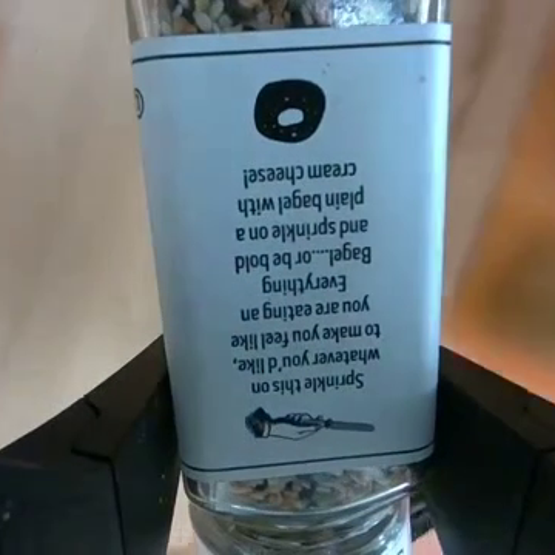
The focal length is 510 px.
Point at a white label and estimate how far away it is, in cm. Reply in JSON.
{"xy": [295, 116], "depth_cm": 6.2}
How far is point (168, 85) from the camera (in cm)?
6.1
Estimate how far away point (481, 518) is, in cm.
7.0
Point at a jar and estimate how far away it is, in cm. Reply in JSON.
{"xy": [315, 509], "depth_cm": 7.9}
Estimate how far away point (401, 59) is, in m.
0.061
